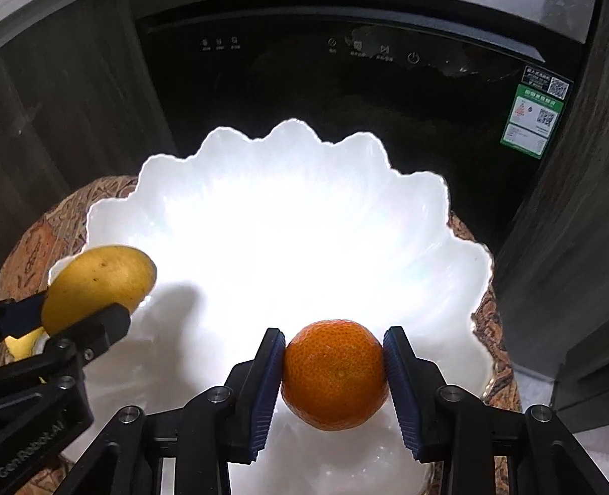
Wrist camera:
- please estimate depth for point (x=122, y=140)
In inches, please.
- 19.5in
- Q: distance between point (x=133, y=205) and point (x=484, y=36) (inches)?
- 12.7in
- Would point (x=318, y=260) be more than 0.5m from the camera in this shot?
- No
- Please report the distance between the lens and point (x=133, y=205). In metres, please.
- 0.227m
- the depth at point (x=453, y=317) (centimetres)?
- 14.6cm
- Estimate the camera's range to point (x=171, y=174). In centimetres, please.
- 24.0cm
